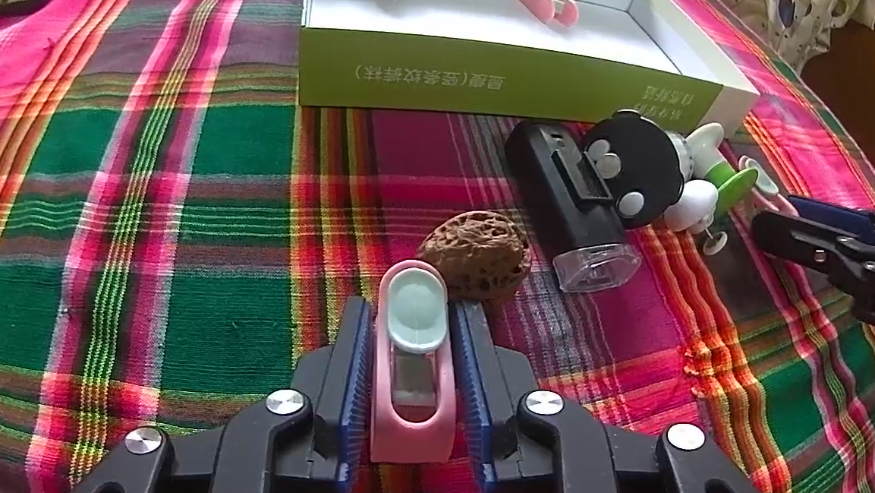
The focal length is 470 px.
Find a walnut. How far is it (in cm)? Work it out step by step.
Location: (480, 252)
Opposite edges: (450, 219), (512, 295)
Size in the image = sqrt((512 - 450)^2 + (295 - 219)^2) = 98 px
Real size ≈ 2.7 cm
Distance from the camera = focal length * real size / size in the image = 470 * 2.7 / 98 = 12.9 cm
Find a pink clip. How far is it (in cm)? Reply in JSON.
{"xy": [413, 423], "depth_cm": 8.9}
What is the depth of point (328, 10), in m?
0.24
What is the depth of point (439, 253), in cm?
12.1
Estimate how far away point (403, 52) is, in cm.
16.8
